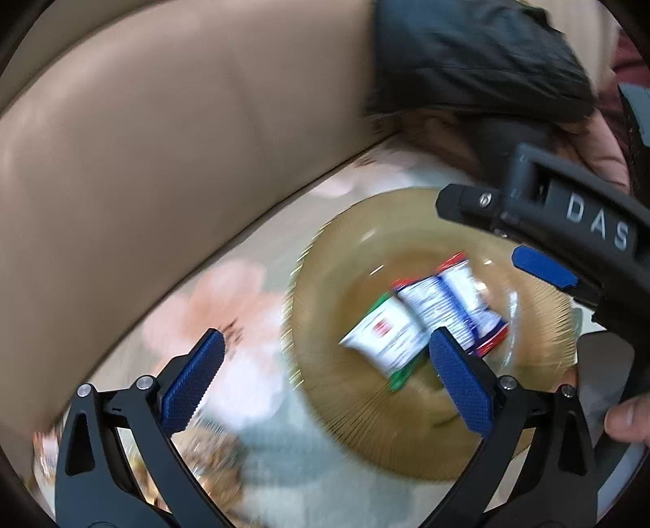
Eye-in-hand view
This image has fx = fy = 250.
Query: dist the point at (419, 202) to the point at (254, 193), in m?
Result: Estimated: 0.202 m.
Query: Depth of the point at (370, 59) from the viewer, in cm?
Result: 29.0 cm, roughly.
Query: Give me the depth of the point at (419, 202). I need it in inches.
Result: 10.1 in.
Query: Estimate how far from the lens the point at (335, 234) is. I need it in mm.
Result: It's roughly 243 mm from the lens.
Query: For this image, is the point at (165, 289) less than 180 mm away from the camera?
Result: no
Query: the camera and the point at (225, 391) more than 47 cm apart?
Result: no
